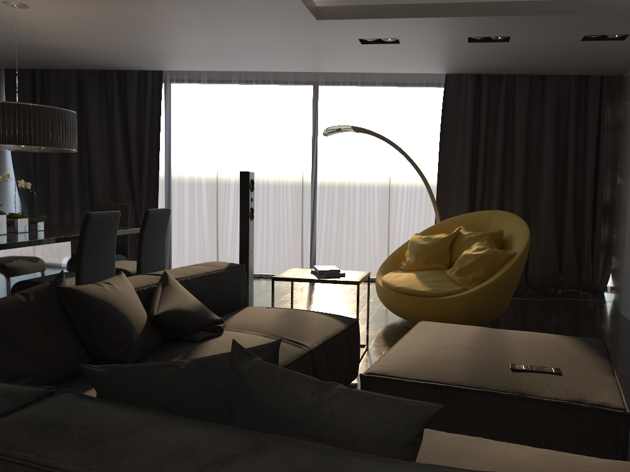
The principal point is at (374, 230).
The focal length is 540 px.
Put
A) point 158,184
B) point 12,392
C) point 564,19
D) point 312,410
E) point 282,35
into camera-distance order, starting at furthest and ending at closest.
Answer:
point 158,184
point 282,35
point 564,19
point 12,392
point 312,410

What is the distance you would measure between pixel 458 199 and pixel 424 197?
1.76ft

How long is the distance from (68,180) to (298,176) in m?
2.89

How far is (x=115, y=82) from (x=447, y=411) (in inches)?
243

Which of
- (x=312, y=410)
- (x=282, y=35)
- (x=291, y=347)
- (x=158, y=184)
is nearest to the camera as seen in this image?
(x=312, y=410)

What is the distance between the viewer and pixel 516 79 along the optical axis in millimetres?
6193

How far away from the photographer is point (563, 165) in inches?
250

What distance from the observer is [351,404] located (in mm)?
1110

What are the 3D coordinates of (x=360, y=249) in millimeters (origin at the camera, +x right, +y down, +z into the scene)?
(-174, 244, 6860)

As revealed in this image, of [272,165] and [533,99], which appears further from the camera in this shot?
[272,165]

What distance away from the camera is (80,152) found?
22.1ft

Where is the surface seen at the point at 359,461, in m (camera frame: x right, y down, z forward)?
(-0.03, 0.40, 0.94)

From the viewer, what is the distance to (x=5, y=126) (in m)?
3.83

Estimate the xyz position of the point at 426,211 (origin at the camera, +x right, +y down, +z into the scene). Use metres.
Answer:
(0.65, -0.24, 6.78)

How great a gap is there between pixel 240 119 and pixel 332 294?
2550 millimetres

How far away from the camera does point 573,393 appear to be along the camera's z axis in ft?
6.87

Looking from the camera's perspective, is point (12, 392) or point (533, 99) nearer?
point (12, 392)

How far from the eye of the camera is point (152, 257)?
4456 mm

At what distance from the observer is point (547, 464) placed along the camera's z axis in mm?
1502

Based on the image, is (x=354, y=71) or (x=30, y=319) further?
(x=354, y=71)

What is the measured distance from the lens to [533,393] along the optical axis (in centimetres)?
211

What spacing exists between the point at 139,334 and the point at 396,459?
1604 mm

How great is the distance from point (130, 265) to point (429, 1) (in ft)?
10.6
